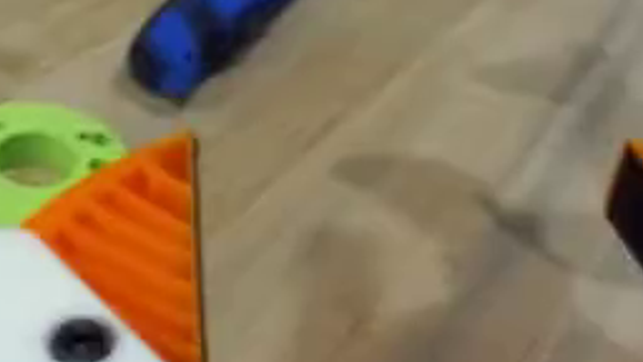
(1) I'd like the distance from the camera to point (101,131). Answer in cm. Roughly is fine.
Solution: 42 centimeters
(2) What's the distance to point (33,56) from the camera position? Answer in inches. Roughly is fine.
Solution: 19 inches
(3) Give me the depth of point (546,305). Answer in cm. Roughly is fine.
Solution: 44 centimeters
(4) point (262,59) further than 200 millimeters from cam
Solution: yes
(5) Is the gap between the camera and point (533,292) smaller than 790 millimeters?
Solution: yes
